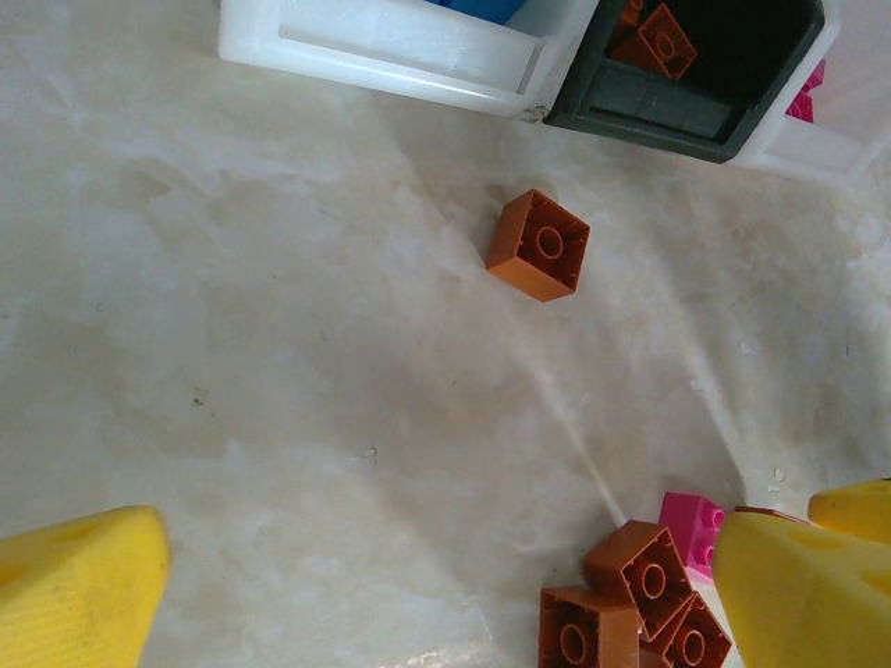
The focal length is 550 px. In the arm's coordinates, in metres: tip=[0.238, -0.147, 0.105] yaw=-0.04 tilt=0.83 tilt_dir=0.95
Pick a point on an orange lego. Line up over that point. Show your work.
Orange lego: pixel (536, 251)
Spot straight below the gripper: (287, 499)
Offset right in the image ≈ 0.083 m
Offset up in the image ≈ 0.091 m
Image right, in the arm's axes = (cos(yaw), sin(yaw)) = (cos(-0.04), sin(-0.04)) = (0.999, -0.040)
Image up, in the arm's axes = (-sin(yaw), cos(yaw)) = (0.040, 0.999)
Move = offset right × image right + offset up × image up = 0.083 × (0.999, -0.040) + 0.091 × (0.040, 0.999) = (0.087, 0.088) m
Target = tip + move = (0.238, -0.147) + (0.087, 0.088) = (0.325, -0.059) m
Length of the move = √(0.087² + 0.088²) = 0.124 m
Lined up to begin with (within 0.02 m)? 0.124 ≥ 0.02, so no
